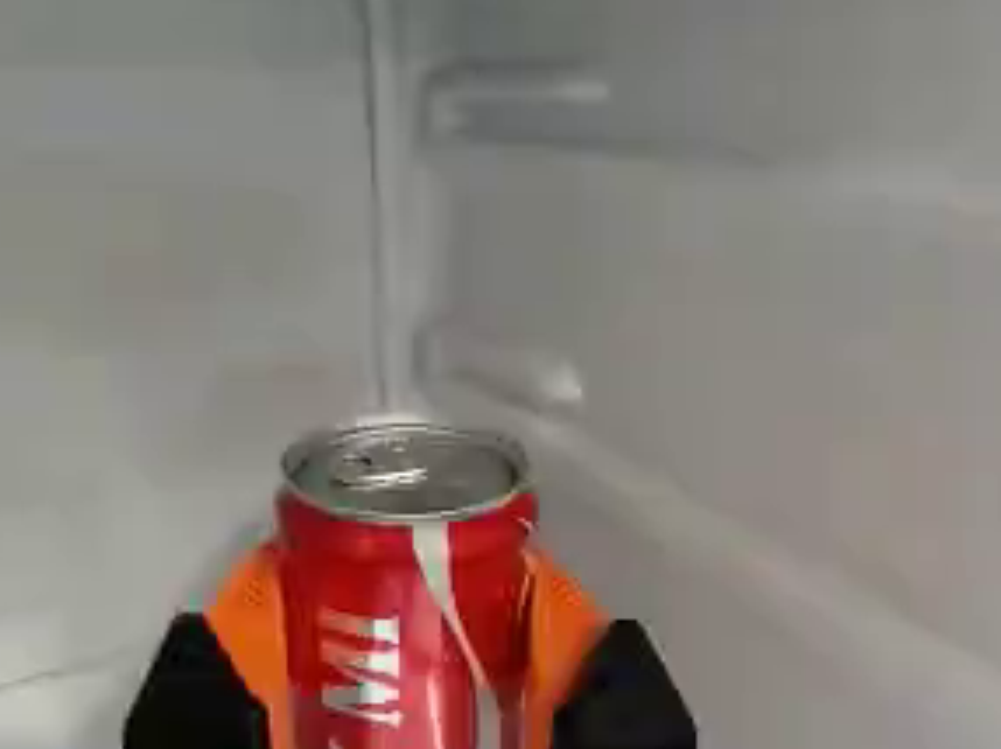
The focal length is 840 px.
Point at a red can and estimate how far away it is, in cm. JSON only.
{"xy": [404, 673], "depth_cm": 13.1}
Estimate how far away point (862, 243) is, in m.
0.161
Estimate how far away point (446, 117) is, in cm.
28.1
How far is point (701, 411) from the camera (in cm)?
20.7
